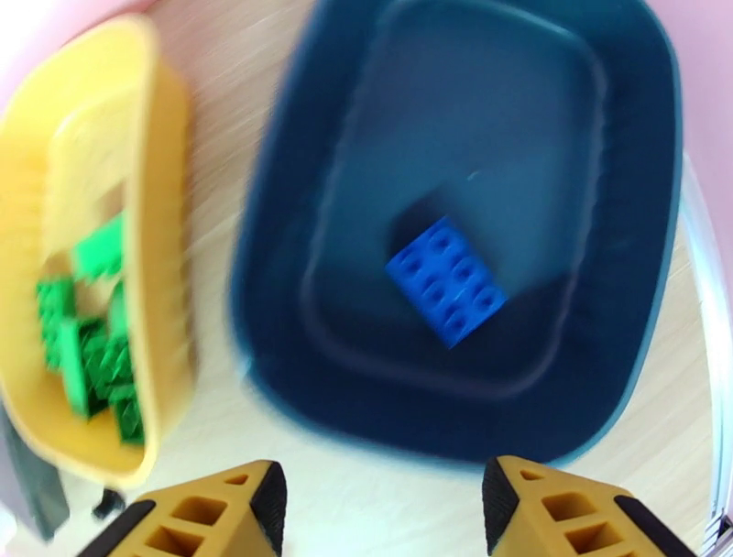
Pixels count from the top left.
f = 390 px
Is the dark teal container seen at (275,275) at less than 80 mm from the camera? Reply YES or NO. NO
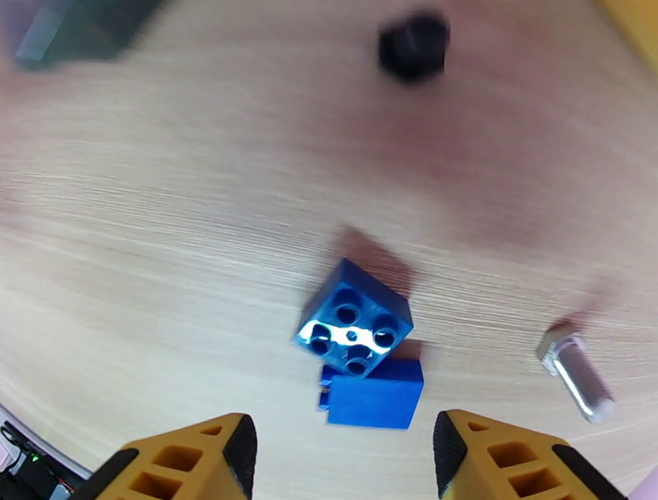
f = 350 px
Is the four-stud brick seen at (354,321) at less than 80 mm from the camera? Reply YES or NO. NO
